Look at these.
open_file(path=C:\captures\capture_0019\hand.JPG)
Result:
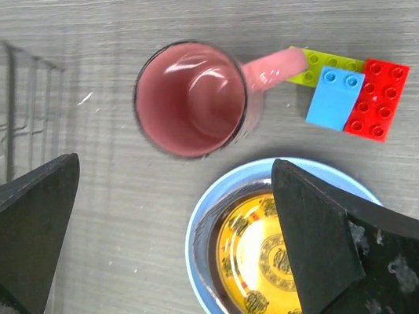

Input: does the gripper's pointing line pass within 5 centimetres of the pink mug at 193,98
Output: No.
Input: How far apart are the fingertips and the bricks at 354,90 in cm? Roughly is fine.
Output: 19
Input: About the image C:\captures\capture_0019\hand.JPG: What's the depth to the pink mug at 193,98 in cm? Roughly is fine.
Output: 35
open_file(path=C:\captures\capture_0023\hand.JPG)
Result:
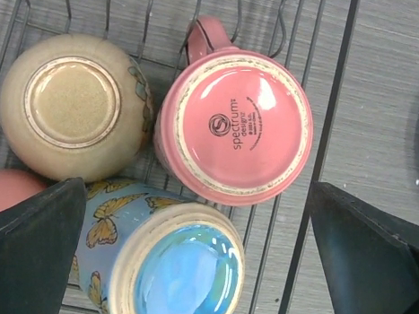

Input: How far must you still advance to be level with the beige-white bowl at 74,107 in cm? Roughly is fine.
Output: 9
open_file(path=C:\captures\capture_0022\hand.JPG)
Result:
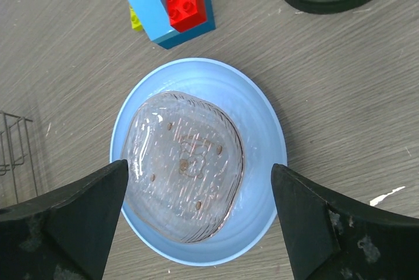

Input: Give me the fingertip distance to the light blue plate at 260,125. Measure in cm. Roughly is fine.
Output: 9
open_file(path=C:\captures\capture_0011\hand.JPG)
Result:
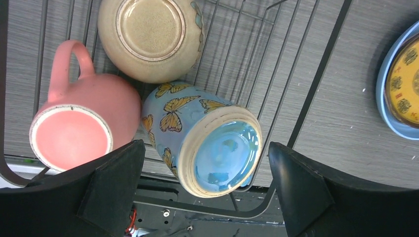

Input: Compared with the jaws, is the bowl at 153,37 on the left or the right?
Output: left
